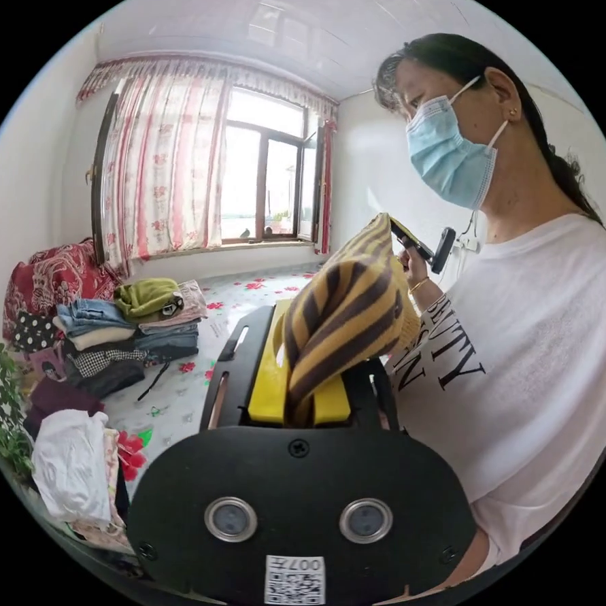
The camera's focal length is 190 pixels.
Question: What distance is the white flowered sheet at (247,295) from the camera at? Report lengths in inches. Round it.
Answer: Approximately 81 inches.

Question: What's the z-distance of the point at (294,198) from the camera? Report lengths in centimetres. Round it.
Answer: Approximately 304 centimetres.

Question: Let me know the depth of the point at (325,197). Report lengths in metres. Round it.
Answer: Approximately 2.83 metres.

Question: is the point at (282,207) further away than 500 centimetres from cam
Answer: No.

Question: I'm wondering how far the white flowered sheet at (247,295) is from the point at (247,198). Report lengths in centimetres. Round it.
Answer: Approximately 156 centimetres.

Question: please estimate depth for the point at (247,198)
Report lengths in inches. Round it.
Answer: Approximately 100 inches.

